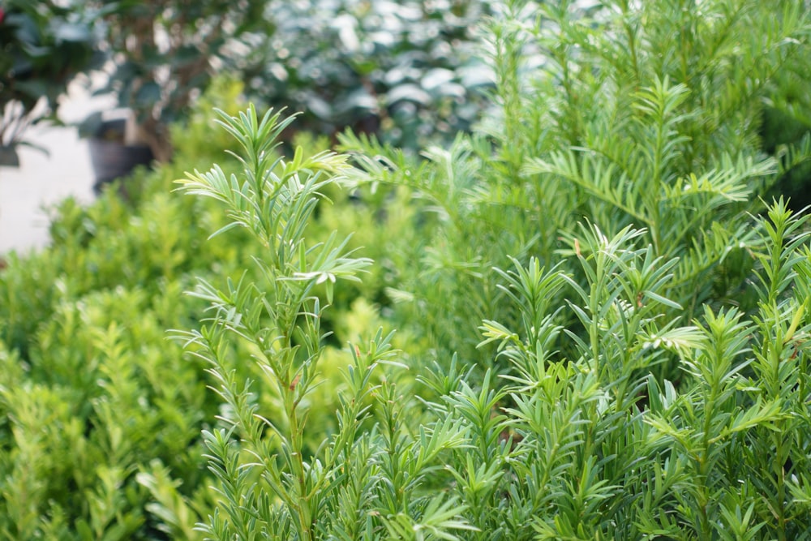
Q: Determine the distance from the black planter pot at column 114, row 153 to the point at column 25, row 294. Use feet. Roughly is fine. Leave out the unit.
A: 4
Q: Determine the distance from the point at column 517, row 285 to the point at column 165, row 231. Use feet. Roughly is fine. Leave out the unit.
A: 4
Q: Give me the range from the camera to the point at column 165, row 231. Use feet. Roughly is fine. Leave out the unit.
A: 10
